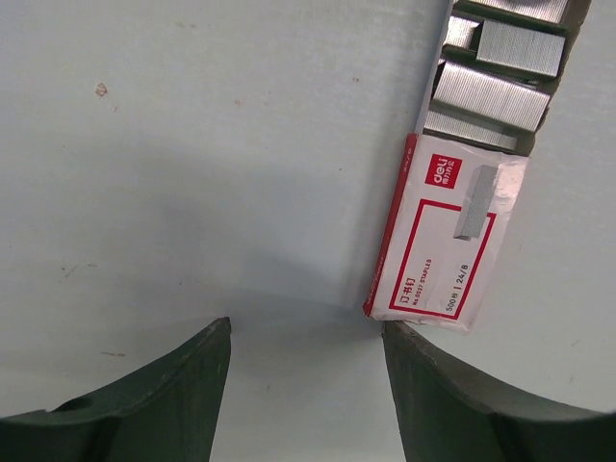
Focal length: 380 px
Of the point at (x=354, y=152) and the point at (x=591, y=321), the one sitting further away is the point at (x=591, y=321).
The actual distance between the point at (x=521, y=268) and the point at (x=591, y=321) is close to 42 millimetres.
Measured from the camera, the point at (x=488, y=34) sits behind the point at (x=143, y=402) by 38 millimetres.
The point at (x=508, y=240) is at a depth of 141 millimetres.
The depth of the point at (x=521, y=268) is 145 millimetres.
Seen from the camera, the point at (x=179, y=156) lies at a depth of 133 millimetres.
